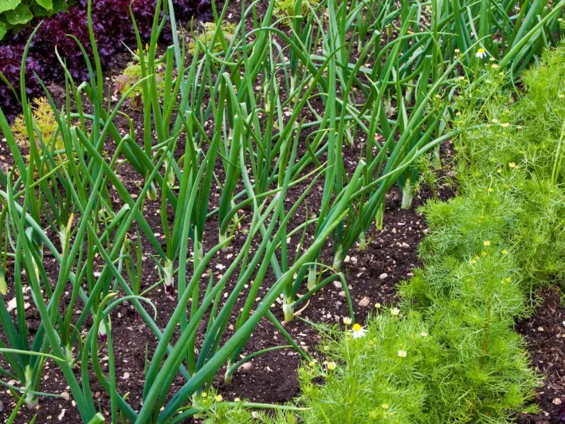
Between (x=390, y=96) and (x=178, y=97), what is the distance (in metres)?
0.99

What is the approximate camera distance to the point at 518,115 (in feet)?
9.58

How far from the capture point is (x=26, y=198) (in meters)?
2.15

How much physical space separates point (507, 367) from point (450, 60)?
181cm

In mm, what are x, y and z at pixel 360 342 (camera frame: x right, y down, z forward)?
(186, 311, 1742)

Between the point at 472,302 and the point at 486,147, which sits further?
the point at 486,147

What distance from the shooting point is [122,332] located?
2.48 metres

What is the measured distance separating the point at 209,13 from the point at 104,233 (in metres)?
2.87

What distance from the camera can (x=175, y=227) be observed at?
7.60 ft

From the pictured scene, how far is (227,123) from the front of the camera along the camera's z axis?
3206 millimetres

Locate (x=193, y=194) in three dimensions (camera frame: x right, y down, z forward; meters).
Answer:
(-0.25, -0.05, 2.04)

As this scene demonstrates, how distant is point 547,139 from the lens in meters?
2.70

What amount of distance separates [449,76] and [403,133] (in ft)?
4.58

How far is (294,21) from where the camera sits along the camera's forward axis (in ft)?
10.9

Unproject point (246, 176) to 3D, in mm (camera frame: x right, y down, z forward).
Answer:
(-121, -120, 2457)

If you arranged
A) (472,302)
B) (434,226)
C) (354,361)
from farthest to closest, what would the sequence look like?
(434,226), (472,302), (354,361)

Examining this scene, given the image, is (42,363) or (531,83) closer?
(42,363)

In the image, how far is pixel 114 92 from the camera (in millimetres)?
3673

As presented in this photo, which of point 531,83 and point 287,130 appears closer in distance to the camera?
point 287,130

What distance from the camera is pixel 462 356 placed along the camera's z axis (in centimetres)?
204

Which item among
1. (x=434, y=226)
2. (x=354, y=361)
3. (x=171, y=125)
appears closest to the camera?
(x=354, y=361)

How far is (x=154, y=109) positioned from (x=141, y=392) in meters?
1.03

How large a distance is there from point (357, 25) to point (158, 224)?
1.49 metres
